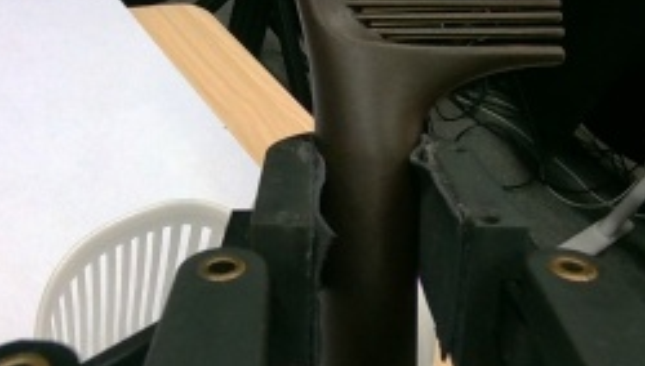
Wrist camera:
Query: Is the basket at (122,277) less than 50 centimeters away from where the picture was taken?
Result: Yes
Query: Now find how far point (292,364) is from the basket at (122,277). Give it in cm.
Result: 16.3 centimeters
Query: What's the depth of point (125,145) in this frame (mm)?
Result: I'd say 367 millimeters.
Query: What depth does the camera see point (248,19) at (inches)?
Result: The depth is 59.5 inches.
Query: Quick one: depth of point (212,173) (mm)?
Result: Estimated at 374 millimeters.
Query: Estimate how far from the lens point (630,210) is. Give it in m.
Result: The camera is 1.426 meters from point (630,210).
